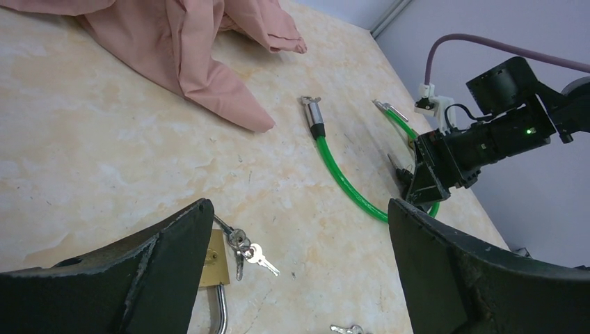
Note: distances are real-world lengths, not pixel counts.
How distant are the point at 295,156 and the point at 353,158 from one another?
0.125 m

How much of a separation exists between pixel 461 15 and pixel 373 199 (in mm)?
605

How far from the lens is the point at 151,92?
1.086ft

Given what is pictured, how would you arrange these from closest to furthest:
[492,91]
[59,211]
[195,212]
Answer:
[195,212], [59,211], [492,91]

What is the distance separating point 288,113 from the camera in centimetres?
45.6

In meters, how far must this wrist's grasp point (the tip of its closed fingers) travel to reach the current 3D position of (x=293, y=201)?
0.225

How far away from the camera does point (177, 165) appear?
0.305 meters

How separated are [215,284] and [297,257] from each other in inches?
4.16

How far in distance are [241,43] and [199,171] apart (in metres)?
0.260

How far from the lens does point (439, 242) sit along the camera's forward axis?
9.3 centimetres

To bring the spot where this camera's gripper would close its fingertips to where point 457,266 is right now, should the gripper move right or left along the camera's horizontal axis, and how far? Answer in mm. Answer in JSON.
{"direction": "right", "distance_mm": 44}

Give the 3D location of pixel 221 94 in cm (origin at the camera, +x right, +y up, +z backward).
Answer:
(-9.2, 8.5, -35.1)

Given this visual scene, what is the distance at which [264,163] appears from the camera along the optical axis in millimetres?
375

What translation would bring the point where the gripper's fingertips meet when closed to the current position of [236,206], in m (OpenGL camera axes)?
(-0.067, -0.023, -0.172)

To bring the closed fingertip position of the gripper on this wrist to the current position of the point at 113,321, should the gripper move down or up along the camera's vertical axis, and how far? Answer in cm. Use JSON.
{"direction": "down", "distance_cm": 1.7}

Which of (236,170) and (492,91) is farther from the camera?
(492,91)

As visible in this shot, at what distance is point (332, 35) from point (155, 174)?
1.889 feet

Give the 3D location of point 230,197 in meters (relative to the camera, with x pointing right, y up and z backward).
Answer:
(-0.074, -0.033, -0.323)

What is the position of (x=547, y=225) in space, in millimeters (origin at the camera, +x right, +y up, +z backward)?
(569, -134, -683)

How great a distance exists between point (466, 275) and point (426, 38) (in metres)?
0.904

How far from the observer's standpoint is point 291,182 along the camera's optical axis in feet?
1.269

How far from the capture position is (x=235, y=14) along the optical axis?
1.276ft

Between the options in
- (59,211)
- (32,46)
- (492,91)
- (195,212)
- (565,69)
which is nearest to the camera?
(195,212)

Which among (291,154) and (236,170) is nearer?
(236,170)

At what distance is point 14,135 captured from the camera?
0.774ft

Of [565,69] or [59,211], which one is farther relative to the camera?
[565,69]

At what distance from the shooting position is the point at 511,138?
38.7 centimetres
